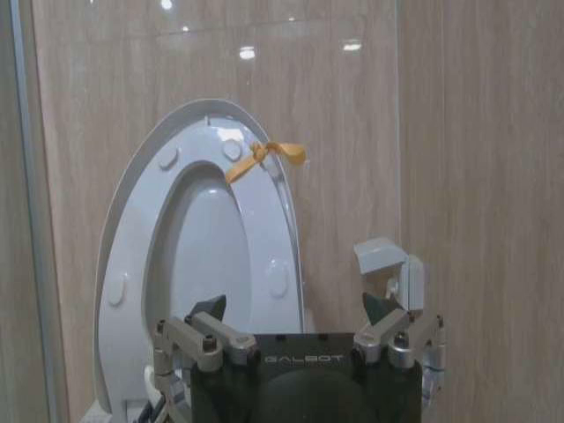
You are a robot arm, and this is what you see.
**Question:** Determine whether point column 297, row 91 is positioned at a distance of less than 70 inches from the camera.
**Answer:** Yes

**Question:** Please tell me the depth of point column 515, row 405 as seen from the camera.
**Answer:** As far as I can tell, point column 515, row 405 is 16.2 inches from the camera.

**Question:** Would you say point column 222, row 156 or point column 83, row 53 is farther from the camera?
**Answer:** Out of point column 222, row 156 and point column 83, row 53, the one further from the camera is point column 83, row 53.

